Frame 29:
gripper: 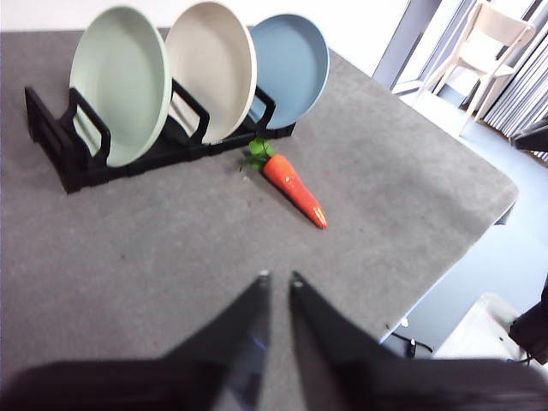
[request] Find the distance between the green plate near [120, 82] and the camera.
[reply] ~52.6 cm
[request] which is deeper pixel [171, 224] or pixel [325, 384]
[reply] pixel [171, 224]
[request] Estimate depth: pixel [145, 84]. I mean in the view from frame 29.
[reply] ~49.9 cm
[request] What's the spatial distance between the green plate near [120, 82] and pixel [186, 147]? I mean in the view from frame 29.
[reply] ~12.2 cm
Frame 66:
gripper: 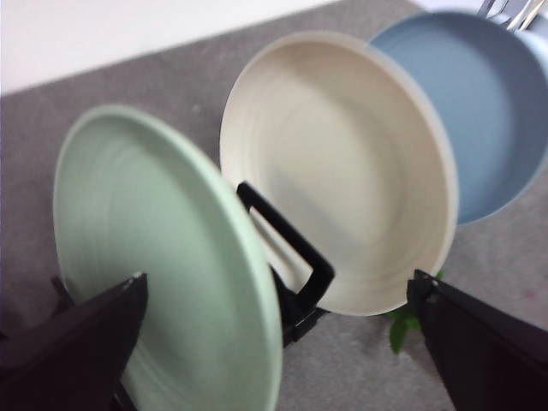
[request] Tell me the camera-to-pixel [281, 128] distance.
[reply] ~31.5 cm
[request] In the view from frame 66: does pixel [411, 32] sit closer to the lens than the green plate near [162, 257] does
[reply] no
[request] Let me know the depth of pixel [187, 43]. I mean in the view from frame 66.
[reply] ~59.9 cm
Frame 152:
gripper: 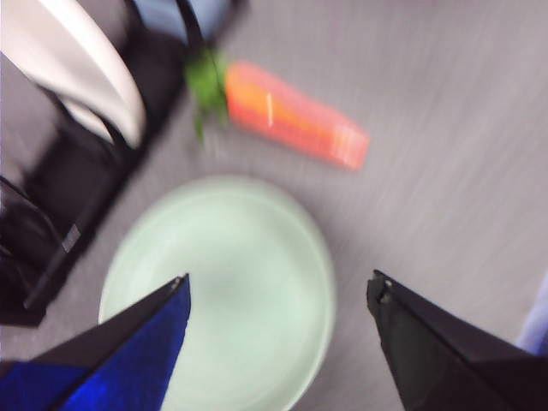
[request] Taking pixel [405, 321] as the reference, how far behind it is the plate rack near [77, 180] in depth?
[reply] ~30.9 cm
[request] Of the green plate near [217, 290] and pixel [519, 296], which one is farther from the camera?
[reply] the green plate near [217, 290]
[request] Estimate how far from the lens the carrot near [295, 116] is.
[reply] ~34.0 cm
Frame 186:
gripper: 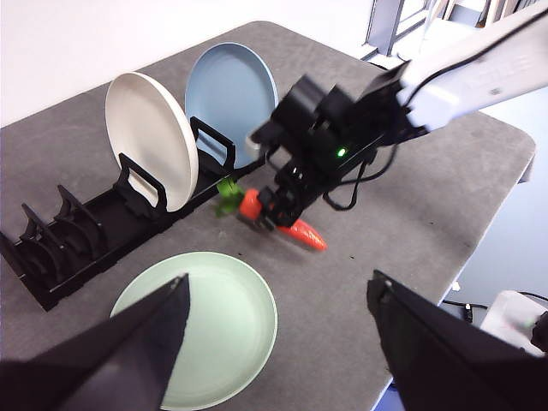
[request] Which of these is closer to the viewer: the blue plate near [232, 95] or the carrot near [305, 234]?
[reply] the carrot
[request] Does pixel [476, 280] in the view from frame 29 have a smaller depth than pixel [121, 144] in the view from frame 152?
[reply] no
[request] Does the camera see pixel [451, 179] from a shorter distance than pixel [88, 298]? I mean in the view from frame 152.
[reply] yes
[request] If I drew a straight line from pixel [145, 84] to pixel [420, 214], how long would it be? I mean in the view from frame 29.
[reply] ~49.4 cm
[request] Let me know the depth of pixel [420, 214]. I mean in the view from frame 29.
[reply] ~69.1 cm
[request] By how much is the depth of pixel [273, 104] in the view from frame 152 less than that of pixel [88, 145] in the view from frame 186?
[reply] 37.5 cm
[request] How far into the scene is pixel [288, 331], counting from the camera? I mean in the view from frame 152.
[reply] ~30.6 cm
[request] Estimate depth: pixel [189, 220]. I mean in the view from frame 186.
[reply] ~61.0 cm
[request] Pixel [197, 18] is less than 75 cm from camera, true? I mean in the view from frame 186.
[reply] no
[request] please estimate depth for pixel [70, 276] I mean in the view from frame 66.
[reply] ~27.3 cm
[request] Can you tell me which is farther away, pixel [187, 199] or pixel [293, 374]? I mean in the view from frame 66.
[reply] pixel [293, 374]
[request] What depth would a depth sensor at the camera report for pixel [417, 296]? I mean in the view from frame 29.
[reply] ~54.8 cm
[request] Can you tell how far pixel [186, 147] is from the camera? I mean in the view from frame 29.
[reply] ~58.0 cm
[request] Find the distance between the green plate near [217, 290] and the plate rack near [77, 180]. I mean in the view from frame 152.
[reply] ~20.3 cm
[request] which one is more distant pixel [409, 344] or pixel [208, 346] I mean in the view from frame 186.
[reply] pixel [208, 346]
